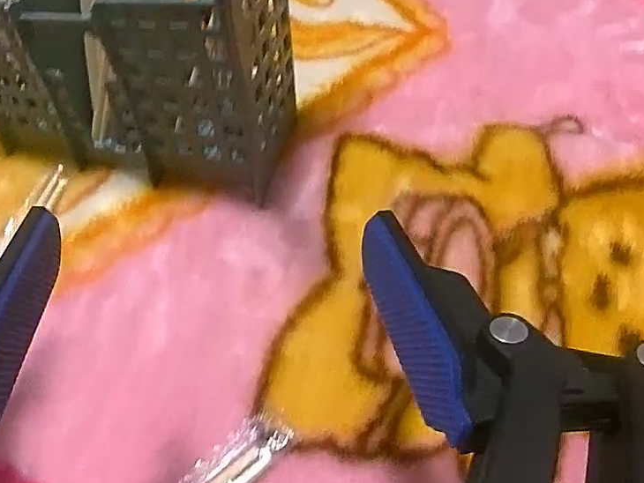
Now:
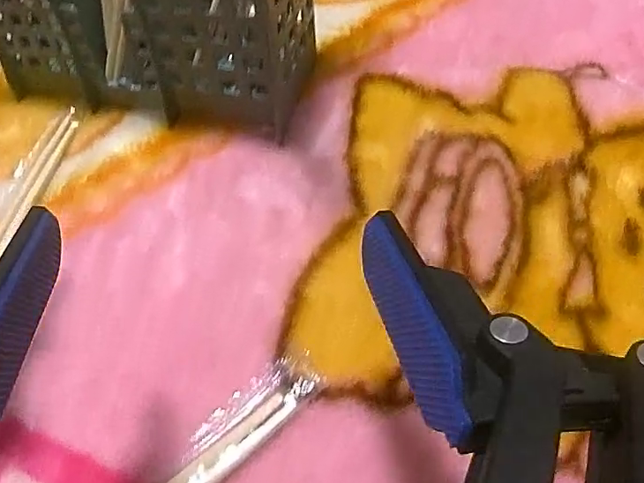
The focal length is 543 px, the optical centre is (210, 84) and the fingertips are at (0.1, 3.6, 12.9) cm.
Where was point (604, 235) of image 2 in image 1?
[574, 292]
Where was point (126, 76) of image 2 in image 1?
[111, 137]
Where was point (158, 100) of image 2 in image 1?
[142, 161]
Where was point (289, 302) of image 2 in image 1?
[266, 360]
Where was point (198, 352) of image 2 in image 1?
[180, 407]
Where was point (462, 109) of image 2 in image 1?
[438, 168]
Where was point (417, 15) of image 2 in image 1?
[397, 70]
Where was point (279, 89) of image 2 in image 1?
[258, 153]
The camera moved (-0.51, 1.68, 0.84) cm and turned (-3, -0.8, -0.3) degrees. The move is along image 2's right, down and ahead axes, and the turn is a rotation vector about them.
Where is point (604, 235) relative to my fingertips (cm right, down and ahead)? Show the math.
In image 1: (574, 292)
Lens distortion: too large to triangulate
Estimated depth ≈ 16.7 cm
Right of the camera ≈ 15.6 cm
Down from the camera ≈ 6.0 cm
From the fingertips = (right, down, depth) - fingertips = (15.6, 6.0, 16.7) - (0.1, 3.6, 12.9) = (15.5, 2.4, 3.8) cm
Between the fingers? no
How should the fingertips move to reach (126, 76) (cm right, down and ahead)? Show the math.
In image 1: (111, 137)
Lens distortion: small
With the camera's turn undone = (111, 137) rotated by (3, 0.8, 0.3) degrees = (119, 108)
Disparity in y = 108 - 76 = 32 px
Pixels from centre = 108 - 84 = 24 px
Depth = (focal length * move down - pixels from centre * move ahead) / disparity = (543 * 1.68 - 24 * 0.84) / 32 = (912.24 - 20.16) / 32 = 892.08 / 32 = 27.9 cm
Right of the camera = (x - centre x) * depth / focal length = (126 - 210) * 27.9 / 543 = -4.3 cm
Down from the camera = (y - centre y) * depth / focal length = (76 - 84) * 27.9 / 543 = -0.4 cm
From the fingertips = (right, down, depth) - fingertips = (-4.3, -0.4, 27.9) - (0.1, 3.6, 12.9) = (-4.4, -4.0, 15.0) cm
Between the fingers? no
